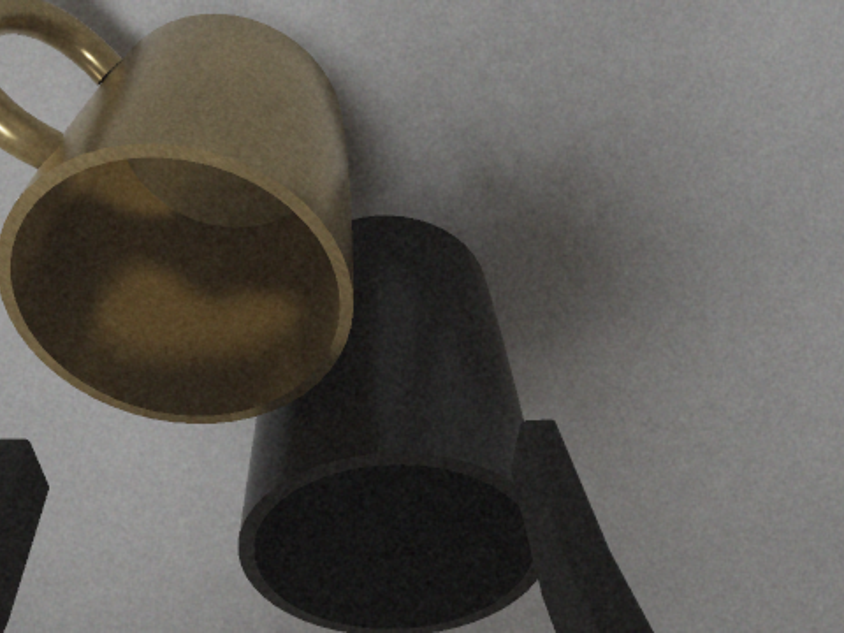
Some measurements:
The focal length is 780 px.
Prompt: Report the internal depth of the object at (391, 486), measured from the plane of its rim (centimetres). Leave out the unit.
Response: 10.3

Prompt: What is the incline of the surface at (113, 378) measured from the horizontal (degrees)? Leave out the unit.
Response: 90

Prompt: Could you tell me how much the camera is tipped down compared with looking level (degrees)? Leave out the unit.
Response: 51

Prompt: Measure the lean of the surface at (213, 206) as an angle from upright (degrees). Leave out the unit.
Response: 90

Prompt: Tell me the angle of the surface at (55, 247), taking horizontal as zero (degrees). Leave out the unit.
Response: 89

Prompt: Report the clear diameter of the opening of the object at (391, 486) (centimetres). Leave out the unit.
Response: 7.4

